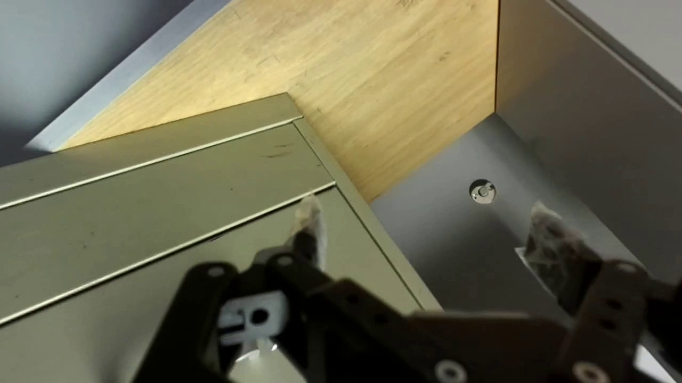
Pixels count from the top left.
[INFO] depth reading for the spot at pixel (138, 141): 352 mm
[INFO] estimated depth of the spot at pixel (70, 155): 337 mm
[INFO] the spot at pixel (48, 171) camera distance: 325 mm
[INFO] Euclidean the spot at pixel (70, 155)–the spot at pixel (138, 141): 54 mm
